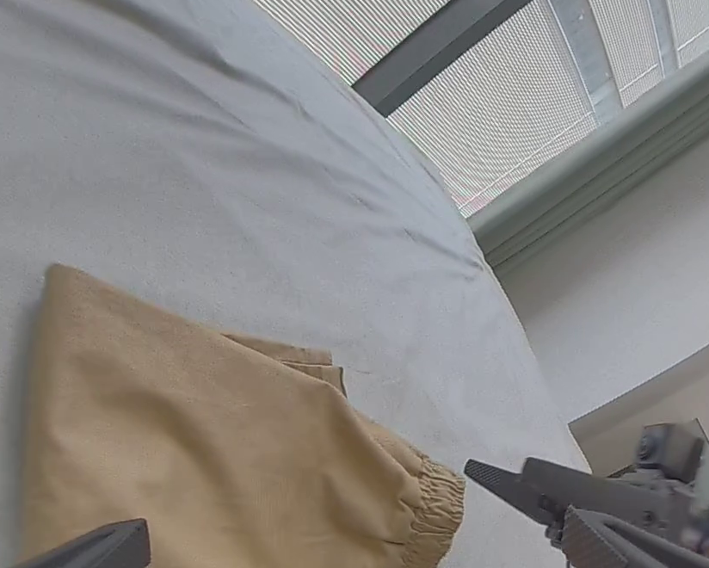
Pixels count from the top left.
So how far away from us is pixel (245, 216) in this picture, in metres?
0.383 m.
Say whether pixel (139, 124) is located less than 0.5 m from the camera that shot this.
Yes.
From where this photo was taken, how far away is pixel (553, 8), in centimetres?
122.6 cm.
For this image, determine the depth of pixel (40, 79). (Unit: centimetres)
26.3 cm.
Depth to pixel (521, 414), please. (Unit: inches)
27.3 in.
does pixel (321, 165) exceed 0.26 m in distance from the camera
Yes.
